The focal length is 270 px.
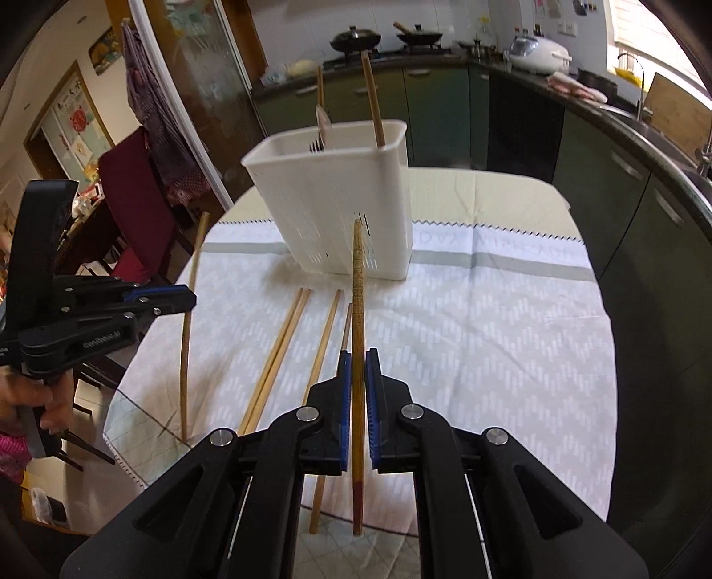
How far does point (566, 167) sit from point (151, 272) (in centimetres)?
164.8

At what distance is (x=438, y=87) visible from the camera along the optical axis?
1.194 m

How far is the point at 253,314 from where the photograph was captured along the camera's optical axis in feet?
1.016

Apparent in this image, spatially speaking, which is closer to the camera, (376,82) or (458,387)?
(458,387)

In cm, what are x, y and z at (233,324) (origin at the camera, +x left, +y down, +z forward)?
(14.5, 3.6, 30.8)

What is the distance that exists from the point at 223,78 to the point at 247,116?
30.2 centimetres

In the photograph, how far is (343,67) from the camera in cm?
116.2

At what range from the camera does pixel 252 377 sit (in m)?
0.261

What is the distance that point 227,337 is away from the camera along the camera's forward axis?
0.298 m

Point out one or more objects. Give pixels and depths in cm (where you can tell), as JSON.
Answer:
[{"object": "darker chopstick", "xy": [358, 284]}, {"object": "white slotted utensil holder", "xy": [343, 196], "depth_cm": 21.5}, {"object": "white patterned cloth", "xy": [489, 338], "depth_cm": 23.2}]

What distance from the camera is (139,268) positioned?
3.158 feet

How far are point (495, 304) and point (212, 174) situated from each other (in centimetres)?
107.3

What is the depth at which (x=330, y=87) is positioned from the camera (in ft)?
4.006

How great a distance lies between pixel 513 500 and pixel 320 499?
0.639 ft

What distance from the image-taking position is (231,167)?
3.573ft

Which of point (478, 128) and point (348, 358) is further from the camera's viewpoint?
point (478, 128)

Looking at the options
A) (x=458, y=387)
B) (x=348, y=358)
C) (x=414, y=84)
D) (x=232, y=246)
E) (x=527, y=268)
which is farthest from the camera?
(x=414, y=84)

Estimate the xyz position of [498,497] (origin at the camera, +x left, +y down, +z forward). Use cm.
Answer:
(-3.5, 5.0, 4.6)
